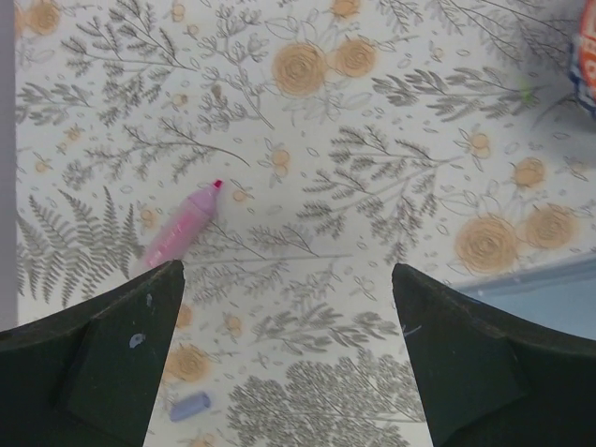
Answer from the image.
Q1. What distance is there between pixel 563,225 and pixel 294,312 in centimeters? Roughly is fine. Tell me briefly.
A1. Roughly 19cm.

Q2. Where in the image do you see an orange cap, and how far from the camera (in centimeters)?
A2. There isn't an orange cap in this view.

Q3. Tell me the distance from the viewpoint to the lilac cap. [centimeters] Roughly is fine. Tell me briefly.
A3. 29cm, roughly.

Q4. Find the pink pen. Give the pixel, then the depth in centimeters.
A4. 181,228, 28cm

